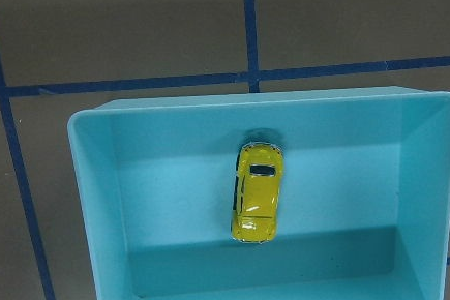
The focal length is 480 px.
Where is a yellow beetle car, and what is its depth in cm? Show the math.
Position in the image: (260, 168)
Edges: (251, 242), (262, 143)
Size in pixels = sqrt((262 - 251)^2 + (242 - 143)^2) = 100 px
Physical size: about 10.8 cm
Depth = focal length * physical size / size in pixels = 480 * 10.8 / 100 = 51.8 cm
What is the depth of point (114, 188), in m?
0.483
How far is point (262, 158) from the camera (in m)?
0.474
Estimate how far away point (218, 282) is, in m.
0.541
